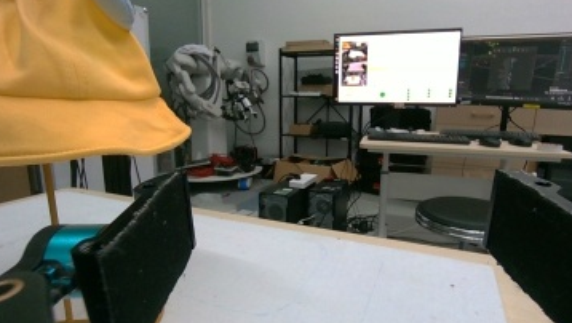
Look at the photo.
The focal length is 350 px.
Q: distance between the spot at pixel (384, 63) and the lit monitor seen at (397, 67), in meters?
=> approx. 0.07 metres
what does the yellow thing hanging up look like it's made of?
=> it looks like it's made of fabric.
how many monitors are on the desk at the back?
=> two monitors
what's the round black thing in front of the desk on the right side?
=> it's a stool with a round black seat.
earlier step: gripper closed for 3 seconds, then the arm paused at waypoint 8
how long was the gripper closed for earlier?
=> 3 seconds
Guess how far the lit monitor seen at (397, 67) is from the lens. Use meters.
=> approx. 1.73 metres
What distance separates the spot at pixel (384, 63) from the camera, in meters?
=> approx. 1.74 metres
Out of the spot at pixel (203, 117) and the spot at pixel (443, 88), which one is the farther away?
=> the spot at pixel (203, 117)
